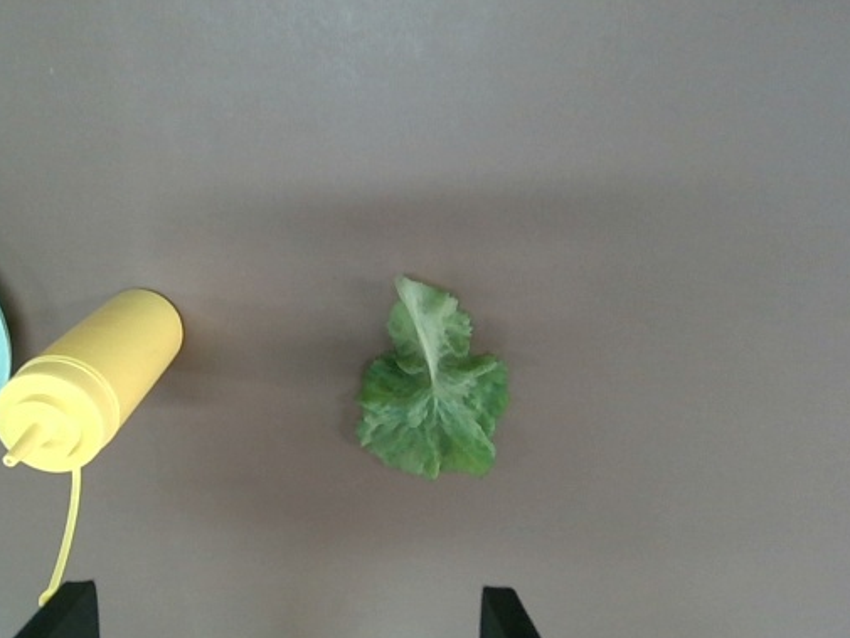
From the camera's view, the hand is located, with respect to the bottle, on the right.
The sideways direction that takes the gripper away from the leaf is left.
